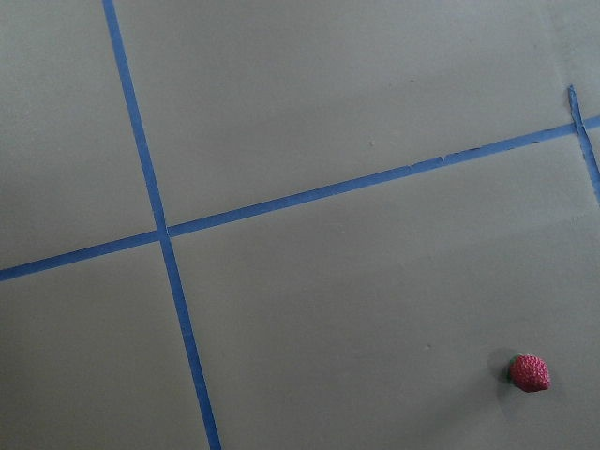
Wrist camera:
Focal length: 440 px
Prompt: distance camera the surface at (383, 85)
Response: 408 millimetres

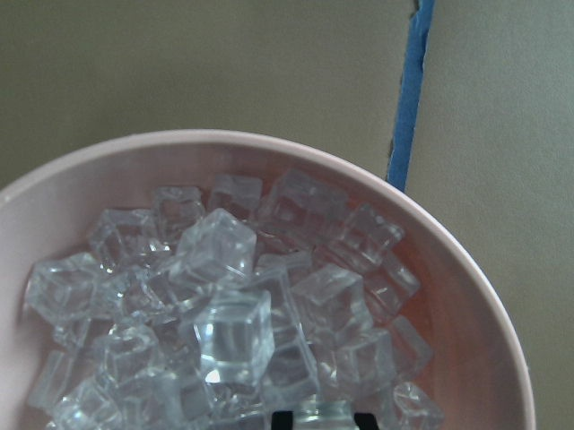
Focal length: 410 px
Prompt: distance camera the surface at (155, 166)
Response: 145 millimetres

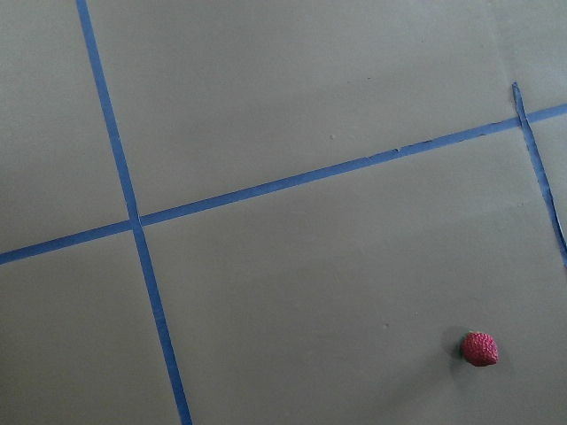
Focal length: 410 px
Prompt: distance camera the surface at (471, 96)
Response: 417 millimetres

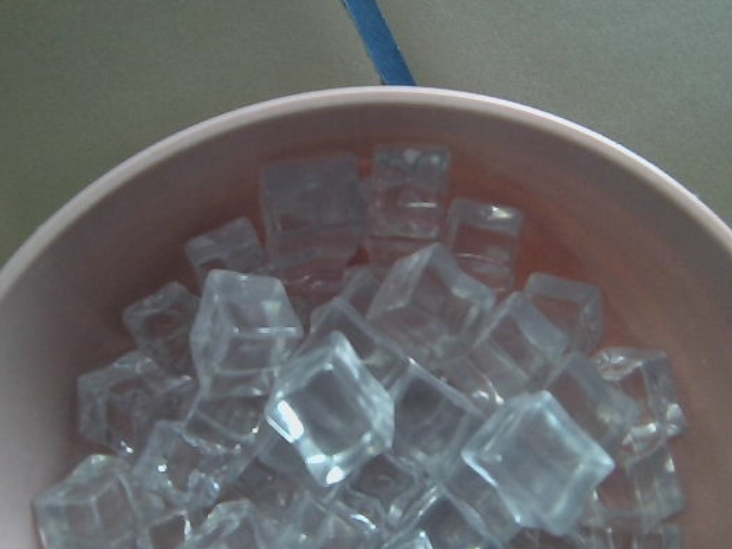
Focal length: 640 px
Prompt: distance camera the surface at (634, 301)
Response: 179 millimetres

